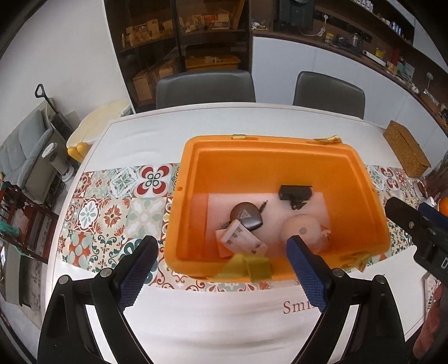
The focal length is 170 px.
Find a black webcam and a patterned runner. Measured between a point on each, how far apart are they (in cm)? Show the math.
Black webcam: pixel (294, 193), depth ~ 31.1 cm
Patterned runner: pixel (112, 213), depth ~ 35.1 cm
Gap in the image plane ~ 40.6 cm
Depth gap = 35.1 - 31.1 = 4.0 cm
Total distance = sqrt(gap in the image plane**2 + depth gap**2) = sqrt(40.6**2 + 4.0**2) = 40.8 cm
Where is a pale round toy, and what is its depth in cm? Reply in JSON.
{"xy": [302, 228], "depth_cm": 25.4}
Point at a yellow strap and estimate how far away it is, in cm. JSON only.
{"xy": [248, 266], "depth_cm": 14.2}
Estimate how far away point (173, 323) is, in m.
0.23
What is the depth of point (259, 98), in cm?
97.0
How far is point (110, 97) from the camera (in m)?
1.20
